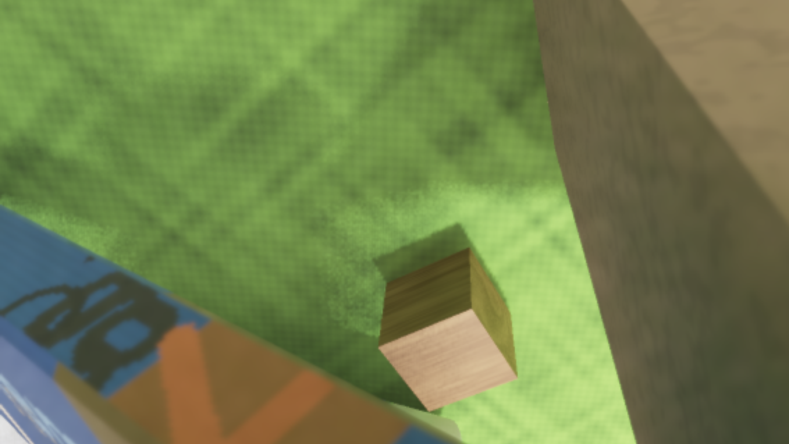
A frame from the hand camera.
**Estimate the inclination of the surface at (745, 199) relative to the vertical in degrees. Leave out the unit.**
0

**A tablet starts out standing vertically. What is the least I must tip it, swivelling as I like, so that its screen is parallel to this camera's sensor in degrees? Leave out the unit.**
57

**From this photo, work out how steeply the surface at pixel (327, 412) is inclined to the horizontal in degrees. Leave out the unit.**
90

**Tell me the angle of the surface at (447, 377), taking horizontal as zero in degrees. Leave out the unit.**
0

